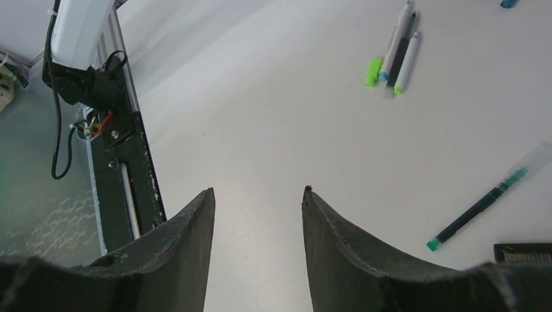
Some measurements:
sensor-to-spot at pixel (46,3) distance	71 centimeters
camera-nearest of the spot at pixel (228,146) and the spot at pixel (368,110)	the spot at pixel (368,110)
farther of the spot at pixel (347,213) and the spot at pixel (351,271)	the spot at pixel (347,213)
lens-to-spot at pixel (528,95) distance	34 centimeters
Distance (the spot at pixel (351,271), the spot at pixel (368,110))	35 centimeters
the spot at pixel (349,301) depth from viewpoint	7 centimeters
